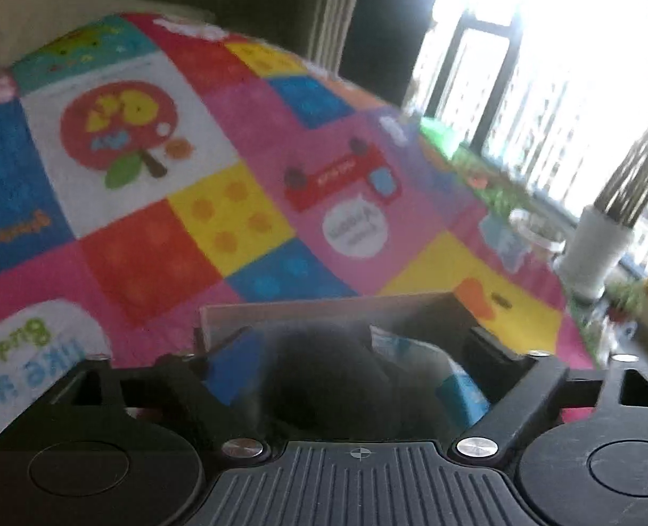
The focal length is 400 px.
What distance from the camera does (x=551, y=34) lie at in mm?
1963

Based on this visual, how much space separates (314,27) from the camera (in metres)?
0.805

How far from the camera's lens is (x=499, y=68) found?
237.7 cm

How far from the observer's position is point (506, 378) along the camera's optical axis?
0.113 m

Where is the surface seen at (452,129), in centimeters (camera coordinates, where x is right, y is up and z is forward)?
(96.9, 101.4, 280.3)

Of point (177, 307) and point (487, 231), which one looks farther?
point (487, 231)

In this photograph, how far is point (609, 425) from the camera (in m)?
0.057

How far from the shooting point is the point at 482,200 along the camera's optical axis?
56.1cm

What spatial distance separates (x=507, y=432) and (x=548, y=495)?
2.1 centimetres

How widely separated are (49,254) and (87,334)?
79 millimetres

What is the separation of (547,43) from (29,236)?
111.32 inches

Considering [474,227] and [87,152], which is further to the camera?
[474,227]

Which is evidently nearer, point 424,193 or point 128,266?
point 128,266

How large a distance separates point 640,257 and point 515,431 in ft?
7.595

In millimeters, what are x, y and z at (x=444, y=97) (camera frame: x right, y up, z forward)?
(979, 1362, 2978)

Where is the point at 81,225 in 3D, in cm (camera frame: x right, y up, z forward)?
(-21.1, 2.8, 29.7)

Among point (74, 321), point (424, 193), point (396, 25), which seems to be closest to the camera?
point (74, 321)

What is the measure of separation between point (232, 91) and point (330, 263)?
0.770 feet

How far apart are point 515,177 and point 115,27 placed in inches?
95.30

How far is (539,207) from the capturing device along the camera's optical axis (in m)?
2.113

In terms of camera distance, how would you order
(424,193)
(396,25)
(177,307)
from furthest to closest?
(396,25) > (424,193) > (177,307)

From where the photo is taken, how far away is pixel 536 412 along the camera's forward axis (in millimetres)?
70

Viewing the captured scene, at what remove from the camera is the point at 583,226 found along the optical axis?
59.93 inches
